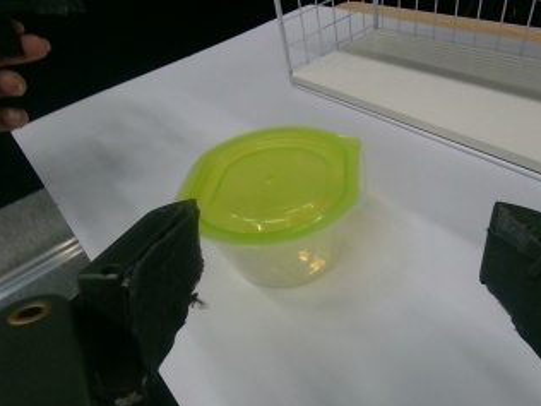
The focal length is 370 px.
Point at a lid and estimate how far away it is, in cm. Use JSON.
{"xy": [273, 184], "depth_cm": 21.6}
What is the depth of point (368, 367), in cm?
19.1
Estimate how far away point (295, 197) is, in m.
0.20
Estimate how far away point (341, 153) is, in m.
0.22
